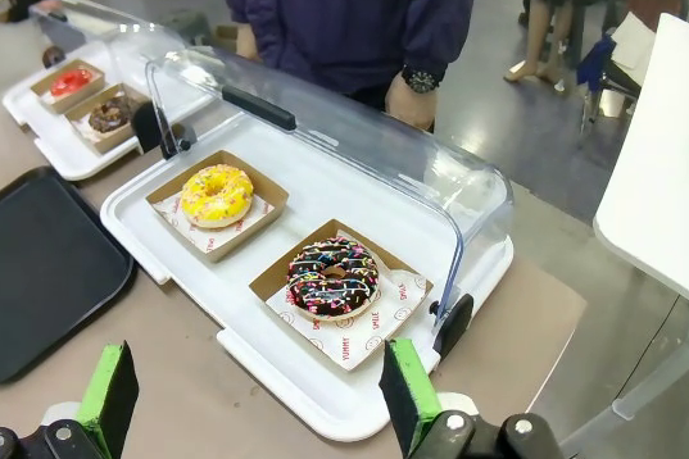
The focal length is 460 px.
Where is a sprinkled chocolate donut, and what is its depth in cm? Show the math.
Position in the image: (334, 273)
Edges: (289, 290), (376, 269)
Apparent size = sqrt((376 - 289)**2 + (290 - 269)**2) = 89 px
Physical size ~ 9.1 cm
Depth = focal length * physical size / apparent size = 460 * 9.1 / 89 = 47.0 cm
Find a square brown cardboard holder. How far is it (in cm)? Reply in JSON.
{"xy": [268, 190], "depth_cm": 58.2}
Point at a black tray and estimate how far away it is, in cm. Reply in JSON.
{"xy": [32, 266], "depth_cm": 56.1}
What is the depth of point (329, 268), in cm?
46.4
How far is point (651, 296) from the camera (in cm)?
128.9
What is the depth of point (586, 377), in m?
1.154
